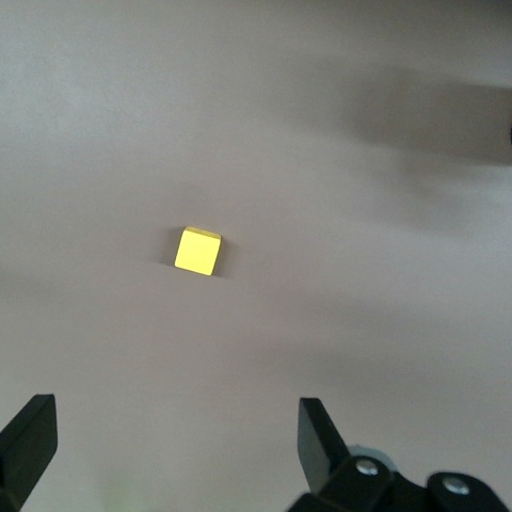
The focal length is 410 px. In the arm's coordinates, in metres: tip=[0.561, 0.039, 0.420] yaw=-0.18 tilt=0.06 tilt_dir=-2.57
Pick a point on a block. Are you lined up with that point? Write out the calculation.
Block: pixel (196, 251)
Where the gripper would land: (210, 257)
Gap right in the picture: about -0.018 m
Gap up in the picture: about 0.008 m
Picture right, in the arm's axes = (cos(yaw), sin(yaw)) = (cos(-0.18), sin(-0.18)) = (0.984, -0.179)
Picture up, in the arm's axes = (-sin(yaw), cos(yaw)) = (0.179, 0.984)
Move = gap right * picture right + gap up * picture up = -0.018 * (0.984, -0.179) + 0.008 * (0.179, 0.984) = (-0.016, 0.011) m
New position = tip + move = (0.561, 0.039) + (-0.016, 0.011) = (0.545, 0.050) m
Distance to move = sqrt((-0.016)^2 + 0.011^2) = 0.019 m
Lined up (within 0.02 m)? 0.019 < 0.02, so yes
